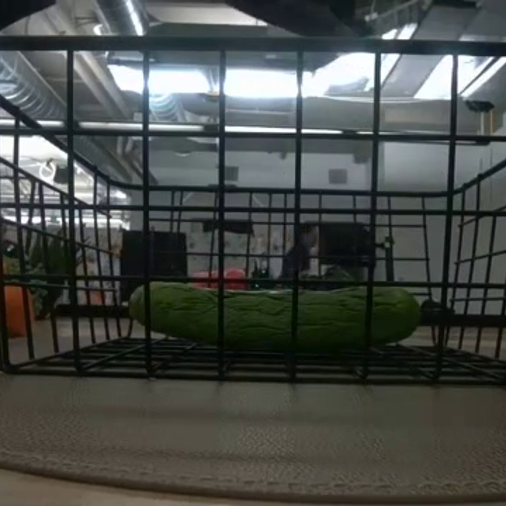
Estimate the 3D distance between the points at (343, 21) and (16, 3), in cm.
36.0
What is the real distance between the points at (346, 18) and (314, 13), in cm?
3.7
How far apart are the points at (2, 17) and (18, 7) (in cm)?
2.5
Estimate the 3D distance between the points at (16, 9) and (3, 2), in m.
0.013
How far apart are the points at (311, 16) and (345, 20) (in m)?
0.039
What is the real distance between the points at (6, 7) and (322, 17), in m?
0.342
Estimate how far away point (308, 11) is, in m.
0.448
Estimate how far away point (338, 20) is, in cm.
42.4
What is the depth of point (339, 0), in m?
0.430
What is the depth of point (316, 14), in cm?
44.6
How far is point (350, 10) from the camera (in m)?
0.423
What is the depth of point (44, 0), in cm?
52.7
